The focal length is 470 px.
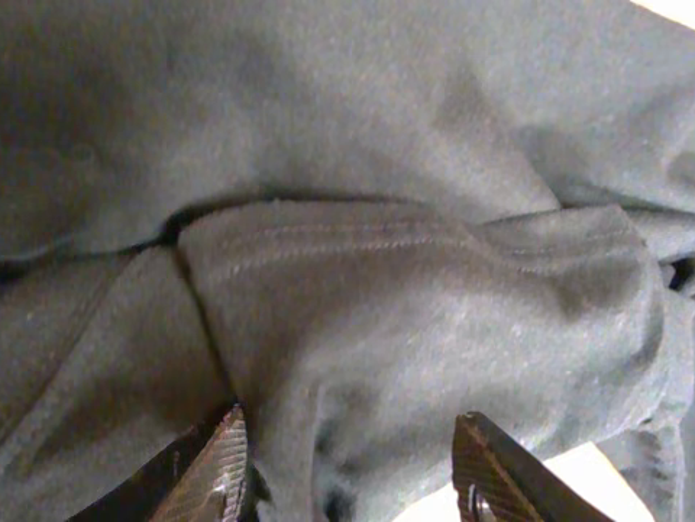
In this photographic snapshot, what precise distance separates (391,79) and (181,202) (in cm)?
6.0

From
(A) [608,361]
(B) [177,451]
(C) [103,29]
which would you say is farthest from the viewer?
(A) [608,361]

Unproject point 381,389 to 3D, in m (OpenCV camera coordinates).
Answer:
(0.008, 0.031, 0.113)

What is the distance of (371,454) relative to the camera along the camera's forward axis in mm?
116

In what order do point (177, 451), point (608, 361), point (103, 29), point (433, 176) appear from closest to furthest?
point (177, 451) → point (103, 29) → point (433, 176) → point (608, 361)

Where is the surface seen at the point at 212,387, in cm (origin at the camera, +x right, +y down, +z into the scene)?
(-3.1, 2.9, 10.7)

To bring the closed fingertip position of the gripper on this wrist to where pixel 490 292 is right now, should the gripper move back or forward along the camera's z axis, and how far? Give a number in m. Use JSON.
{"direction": "forward", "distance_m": 0.027}

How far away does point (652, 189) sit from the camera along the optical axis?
6.99 inches

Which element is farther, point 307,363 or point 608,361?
point 608,361

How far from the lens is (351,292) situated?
10.9 cm

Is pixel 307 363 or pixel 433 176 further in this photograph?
pixel 433 176

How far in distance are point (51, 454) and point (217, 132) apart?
3.10 inches

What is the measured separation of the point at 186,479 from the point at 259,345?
0.135 ft

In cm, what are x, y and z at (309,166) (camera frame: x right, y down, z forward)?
(-1.0, -2.4, 12.1)

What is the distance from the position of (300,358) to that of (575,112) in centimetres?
13.8

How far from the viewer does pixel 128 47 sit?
9.9 centimetres

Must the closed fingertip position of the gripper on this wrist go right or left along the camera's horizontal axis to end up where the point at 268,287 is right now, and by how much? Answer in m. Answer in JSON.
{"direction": "left", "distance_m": 0.018}

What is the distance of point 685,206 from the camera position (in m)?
0.18

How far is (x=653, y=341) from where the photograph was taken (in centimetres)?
15.5

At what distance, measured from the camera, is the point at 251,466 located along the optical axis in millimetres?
104

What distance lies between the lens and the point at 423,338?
11.4cm

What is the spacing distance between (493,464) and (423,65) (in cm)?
9.6

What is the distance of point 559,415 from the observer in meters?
0.15

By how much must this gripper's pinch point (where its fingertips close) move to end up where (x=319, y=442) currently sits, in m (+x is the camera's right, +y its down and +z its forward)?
(-0.007, 0.009, 0.016)

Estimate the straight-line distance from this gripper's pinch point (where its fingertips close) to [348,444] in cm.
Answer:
2.1

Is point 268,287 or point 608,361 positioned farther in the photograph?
point 608,361

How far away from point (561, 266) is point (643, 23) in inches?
4.06
